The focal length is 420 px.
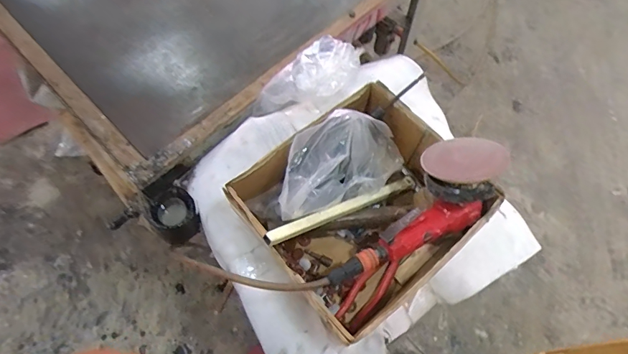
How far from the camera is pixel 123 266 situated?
1.43m

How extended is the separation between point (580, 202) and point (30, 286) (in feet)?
6.31

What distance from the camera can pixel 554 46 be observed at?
5.746 feet

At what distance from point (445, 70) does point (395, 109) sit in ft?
3.84

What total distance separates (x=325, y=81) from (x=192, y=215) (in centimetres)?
36.1

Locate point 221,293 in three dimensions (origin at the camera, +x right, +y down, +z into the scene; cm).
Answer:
(-30.6, 38.3, 138.3)

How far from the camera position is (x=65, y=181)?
1.57 meters

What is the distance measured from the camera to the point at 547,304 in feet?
4.48

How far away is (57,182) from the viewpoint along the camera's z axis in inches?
62.09

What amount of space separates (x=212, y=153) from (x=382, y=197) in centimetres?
34.5

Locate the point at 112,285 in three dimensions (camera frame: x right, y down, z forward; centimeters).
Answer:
(-67.4, 36.2, 140.3)

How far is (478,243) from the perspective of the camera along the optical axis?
2.423 feet

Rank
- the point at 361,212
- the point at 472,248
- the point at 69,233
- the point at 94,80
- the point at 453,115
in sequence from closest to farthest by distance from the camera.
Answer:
the point at 361,212, the point at 472,248, the point at 94,80, the point at 69,233, the point at 453,115

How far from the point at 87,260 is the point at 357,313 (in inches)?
45.02

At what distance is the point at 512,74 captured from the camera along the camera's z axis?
5.642ft

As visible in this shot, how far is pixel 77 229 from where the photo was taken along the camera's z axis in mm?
1546

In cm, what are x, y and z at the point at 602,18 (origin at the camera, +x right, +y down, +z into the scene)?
(129.0, -70.9, 184.2)

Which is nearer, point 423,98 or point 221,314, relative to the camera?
point 423,98

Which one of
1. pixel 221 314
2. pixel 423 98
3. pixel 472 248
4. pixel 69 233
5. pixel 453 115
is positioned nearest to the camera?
pixel 472 248

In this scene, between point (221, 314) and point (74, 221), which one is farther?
point (74, 221)

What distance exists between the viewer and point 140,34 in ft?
3.04

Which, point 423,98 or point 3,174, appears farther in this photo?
point 3,174

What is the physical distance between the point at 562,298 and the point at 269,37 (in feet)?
4.03
